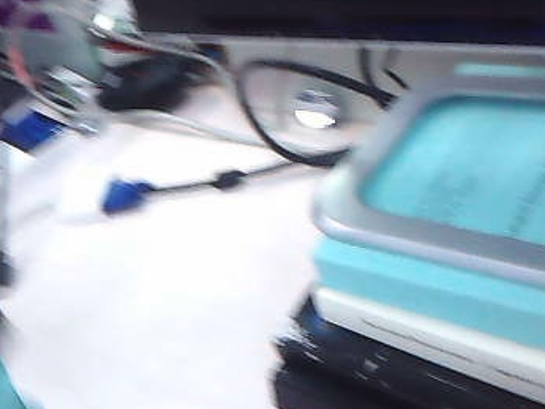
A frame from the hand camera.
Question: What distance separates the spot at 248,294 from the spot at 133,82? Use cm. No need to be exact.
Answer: roughly 32 centimetres

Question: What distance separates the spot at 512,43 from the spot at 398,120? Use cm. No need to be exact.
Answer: roughly 13 centimetres

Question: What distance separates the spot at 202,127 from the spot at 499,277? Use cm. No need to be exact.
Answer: roughly 41 centimetres

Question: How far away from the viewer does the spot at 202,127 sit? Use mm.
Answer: roughly 683 millimetres

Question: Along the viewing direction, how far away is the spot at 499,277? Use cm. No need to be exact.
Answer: roughly 32 centimetres

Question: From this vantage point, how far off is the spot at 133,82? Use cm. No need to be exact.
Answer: roughly 73 centimetres

